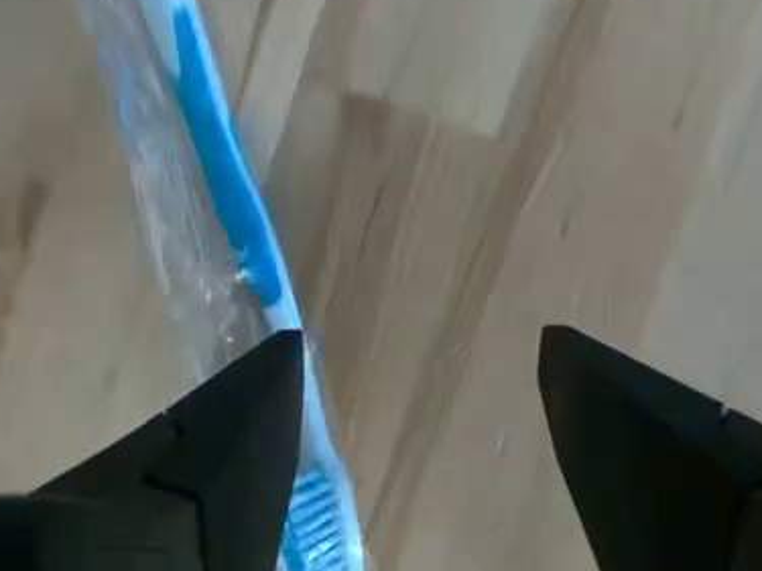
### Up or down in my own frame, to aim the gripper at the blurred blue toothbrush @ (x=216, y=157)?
Up

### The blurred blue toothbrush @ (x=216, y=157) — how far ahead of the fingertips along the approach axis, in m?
Around 0.039 metres

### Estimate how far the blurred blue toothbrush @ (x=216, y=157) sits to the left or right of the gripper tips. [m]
Left 0.043 metres

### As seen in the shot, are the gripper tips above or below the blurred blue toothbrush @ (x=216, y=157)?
Below

